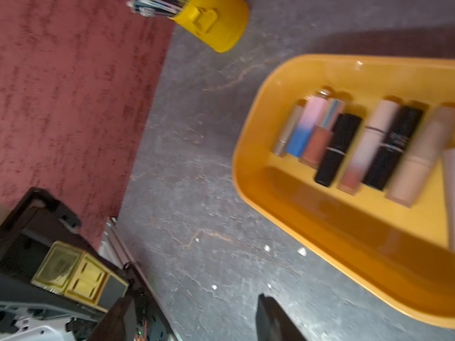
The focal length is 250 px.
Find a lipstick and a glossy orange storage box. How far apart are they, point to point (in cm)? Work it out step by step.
Lipstick: pixel (378, 123), depth: about 24.1 cm
Glossy orange storage box: pixel (384, 242), depth: about 23.6 cm
Gap in the image plane: about 10.7 cm
Depth gap = 24.1 - 23.6 = 0.5 cm
Total distance = sqrt(gap in the image plane^2 + depth gap^2) = sqrt(10.7^2 + 0.5^2) = 10.7 cm
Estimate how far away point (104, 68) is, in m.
0.645
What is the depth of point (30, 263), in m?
0.196
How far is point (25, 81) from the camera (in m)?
0.562
